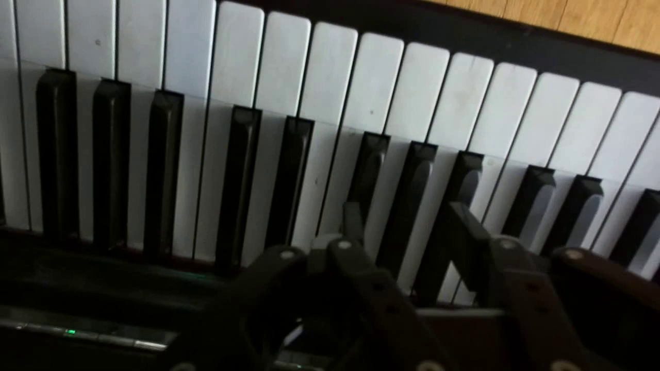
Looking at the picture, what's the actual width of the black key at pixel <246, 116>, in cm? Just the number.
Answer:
1.5
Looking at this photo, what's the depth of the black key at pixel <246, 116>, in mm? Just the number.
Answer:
200
